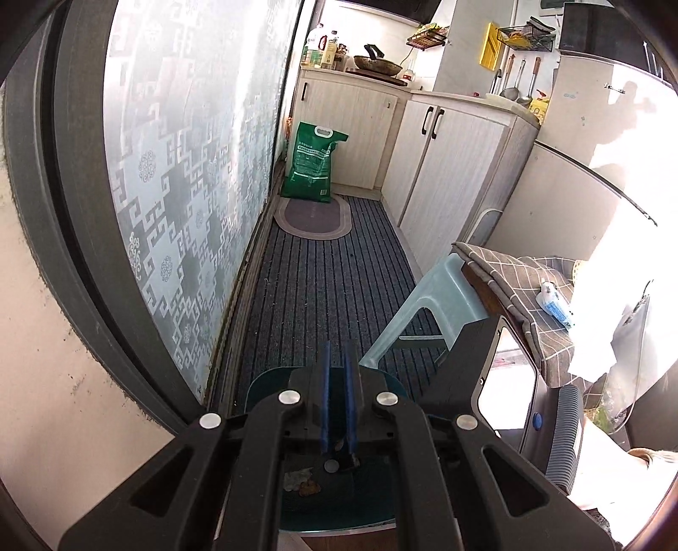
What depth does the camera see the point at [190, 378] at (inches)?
Approximately 12.9 inches

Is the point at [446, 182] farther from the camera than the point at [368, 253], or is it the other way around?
The point at [368, 253]

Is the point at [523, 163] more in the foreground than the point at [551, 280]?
No

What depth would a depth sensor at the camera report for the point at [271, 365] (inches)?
Approximately 24.9 inches

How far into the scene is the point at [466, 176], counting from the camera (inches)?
Approximately 26.6 inches

